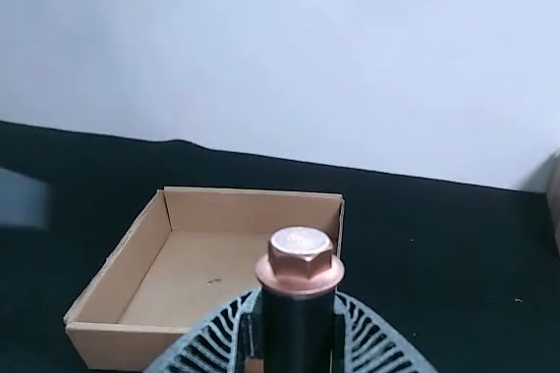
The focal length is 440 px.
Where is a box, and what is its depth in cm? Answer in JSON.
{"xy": [188, 255], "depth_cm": 37.2}
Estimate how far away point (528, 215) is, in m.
0.42
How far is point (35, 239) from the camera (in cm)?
39.3
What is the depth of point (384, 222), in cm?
41.5
